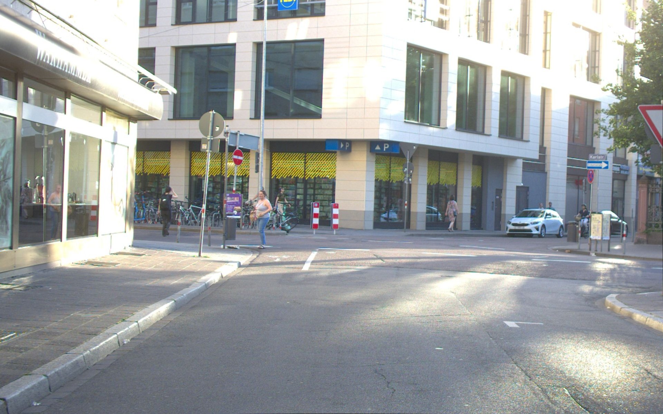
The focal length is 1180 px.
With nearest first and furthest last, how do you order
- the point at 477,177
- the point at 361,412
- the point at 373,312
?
the point at 361,412, the point at 373,312, the point at 477,177

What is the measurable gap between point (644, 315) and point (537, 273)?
881 centimetres

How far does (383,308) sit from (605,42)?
206 feet

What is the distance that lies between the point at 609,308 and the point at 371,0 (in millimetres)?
33707

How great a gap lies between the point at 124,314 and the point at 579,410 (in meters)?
6.39

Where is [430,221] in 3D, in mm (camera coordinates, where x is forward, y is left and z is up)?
(55060, -4702, -877)

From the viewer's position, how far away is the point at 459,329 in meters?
13.4

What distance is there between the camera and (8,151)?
16855mm

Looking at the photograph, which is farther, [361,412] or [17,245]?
[17,245]

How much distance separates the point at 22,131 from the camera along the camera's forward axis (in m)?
17.6

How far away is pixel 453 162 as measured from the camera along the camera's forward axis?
57.7 metres

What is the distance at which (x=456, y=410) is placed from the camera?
835cm

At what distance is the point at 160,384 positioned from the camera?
954 cm

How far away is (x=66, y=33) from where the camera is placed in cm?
1987

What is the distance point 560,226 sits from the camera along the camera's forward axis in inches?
2281

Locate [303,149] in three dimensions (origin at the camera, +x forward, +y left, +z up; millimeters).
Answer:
(53245, 1153, 2381)

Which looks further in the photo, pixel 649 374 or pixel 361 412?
pixel 649 374

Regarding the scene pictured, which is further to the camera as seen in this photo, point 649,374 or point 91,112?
point 91,112

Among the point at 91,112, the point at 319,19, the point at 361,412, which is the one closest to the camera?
the point at 361,412

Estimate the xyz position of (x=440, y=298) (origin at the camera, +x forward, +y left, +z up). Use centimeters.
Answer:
(1748, -165, -140)

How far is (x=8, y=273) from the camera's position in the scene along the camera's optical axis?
16893 millimetres

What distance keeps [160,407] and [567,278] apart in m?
17.3

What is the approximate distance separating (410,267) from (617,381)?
1464 cm
